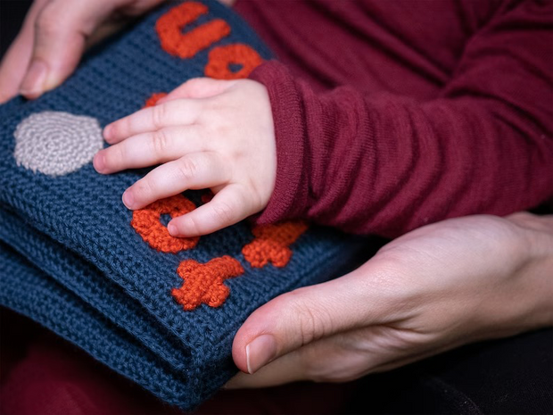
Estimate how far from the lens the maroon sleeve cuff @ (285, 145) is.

15.9 in

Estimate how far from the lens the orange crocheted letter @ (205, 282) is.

15.1 in

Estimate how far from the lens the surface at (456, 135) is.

17.9 in

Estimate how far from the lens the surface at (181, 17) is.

18.8 in

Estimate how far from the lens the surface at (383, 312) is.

16.2 in

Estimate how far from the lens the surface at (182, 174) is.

15.3 in

